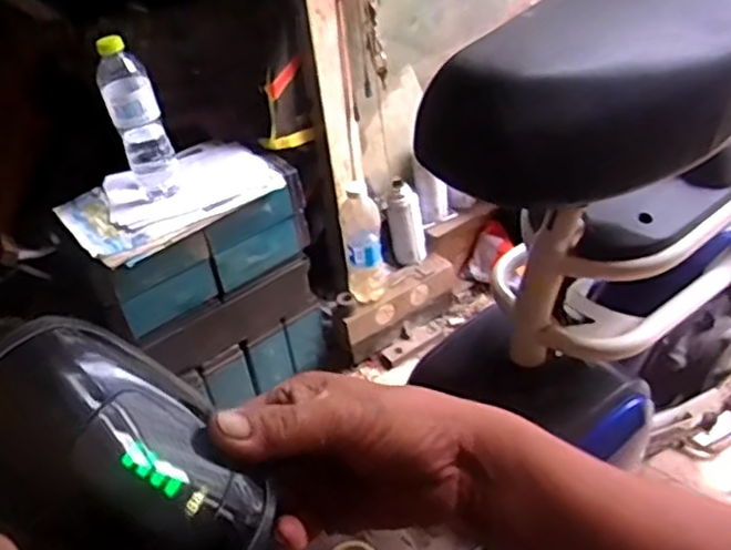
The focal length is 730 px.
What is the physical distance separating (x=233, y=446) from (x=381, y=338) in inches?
40.77

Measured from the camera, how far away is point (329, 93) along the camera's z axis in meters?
1.14

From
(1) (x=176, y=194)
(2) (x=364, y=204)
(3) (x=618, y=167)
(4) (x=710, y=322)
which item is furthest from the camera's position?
(2) (x=364, y=204)

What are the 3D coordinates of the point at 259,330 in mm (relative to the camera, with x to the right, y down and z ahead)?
(-176, 93, 1205)

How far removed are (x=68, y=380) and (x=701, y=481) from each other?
3.483 feet

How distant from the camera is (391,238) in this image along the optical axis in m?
1.38

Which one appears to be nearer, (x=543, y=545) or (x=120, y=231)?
(x=543, y=545)

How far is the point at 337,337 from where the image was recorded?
51.52 inches

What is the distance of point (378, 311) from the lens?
1.30 meters

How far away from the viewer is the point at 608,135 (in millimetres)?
547

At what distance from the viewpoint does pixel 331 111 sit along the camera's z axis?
3.789ft

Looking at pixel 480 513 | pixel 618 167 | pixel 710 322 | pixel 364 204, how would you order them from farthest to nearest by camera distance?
pixel 364 204 > pixel 710 322 > pixel 618 167 > pixel 480 513

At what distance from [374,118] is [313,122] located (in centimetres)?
11.1

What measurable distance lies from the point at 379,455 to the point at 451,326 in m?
1.07

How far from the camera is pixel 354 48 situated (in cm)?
112.8

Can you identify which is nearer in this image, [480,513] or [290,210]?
[480,513]

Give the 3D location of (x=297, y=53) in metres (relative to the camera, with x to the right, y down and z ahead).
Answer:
(-0.103, -0.334, 1.098)

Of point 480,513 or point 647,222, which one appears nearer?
point 480,513

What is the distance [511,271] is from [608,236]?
13.8cm

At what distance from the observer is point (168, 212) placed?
1024 millimetres

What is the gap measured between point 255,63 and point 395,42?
0.24m

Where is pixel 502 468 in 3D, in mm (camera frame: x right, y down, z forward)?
(69, 97, 364)

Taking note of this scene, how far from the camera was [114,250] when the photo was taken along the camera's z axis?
0.96 meters
